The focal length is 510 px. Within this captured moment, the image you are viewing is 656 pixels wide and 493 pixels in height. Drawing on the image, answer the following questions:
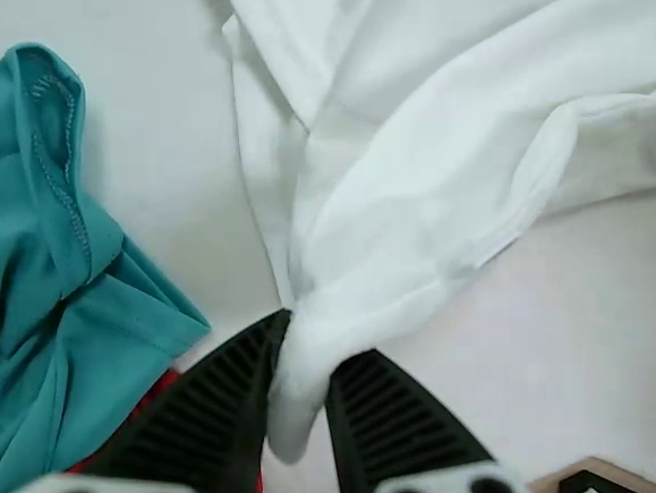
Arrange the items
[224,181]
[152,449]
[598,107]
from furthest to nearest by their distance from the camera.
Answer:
1. [224,181]
2. [598,107]
3. [152,449]

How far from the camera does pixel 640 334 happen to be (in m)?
0.218

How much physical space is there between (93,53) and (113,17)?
17mm

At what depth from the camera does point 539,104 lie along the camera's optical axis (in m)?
0.182

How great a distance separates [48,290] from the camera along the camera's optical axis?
21.2cm

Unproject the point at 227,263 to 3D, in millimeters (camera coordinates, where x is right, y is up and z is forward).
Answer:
(-46, -8, 233)

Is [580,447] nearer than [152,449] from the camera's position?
No

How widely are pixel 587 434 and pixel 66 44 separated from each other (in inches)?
11.19

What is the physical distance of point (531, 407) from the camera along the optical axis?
231 mm

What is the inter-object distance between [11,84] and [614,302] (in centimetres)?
26.1

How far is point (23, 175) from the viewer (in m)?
0.215

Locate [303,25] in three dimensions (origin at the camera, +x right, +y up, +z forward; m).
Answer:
(-0.010, 0.087, 0.203)

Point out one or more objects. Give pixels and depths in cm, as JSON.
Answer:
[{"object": "teal shirt", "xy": [45, 244], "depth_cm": 20.4}]

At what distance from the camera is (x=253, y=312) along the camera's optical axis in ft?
0.776

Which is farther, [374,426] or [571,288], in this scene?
[571,288]

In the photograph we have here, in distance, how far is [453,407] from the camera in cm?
23.6

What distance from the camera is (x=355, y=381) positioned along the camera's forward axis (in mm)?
109

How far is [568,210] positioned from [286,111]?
0.123m
